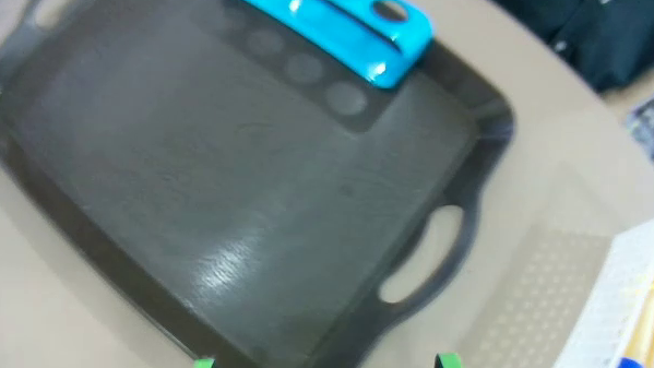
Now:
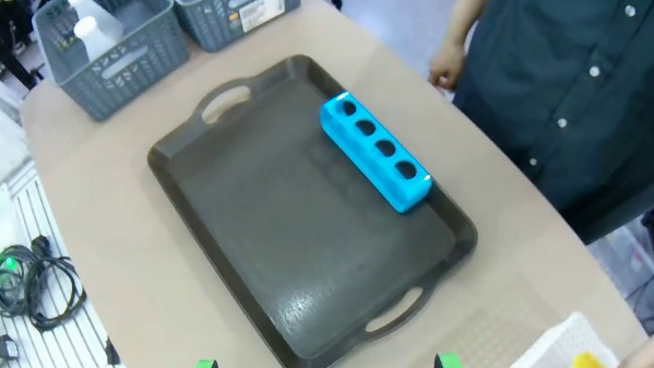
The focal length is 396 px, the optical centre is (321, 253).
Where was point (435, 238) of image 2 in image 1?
[447, 124]
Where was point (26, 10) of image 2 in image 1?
out of view
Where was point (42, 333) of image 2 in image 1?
out of view
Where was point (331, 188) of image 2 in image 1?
[259, 70]
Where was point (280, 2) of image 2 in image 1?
out of view
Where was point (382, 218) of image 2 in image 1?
[358, 104]
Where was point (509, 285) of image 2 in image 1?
[559, 181]
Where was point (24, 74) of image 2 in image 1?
out of view
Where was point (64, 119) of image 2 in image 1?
out of view
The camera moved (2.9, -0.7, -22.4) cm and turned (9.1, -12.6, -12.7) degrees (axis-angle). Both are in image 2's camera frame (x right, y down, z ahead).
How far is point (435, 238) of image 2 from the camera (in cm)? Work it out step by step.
In image 1: (447, 124)
Lens distortion: too large to triangulate
Depth by eye ≈ 48.9 cm
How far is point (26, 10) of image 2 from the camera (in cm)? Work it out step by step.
In image 1: out of view, so can't triangulate
Depth by eye ≈ 169.9 cm
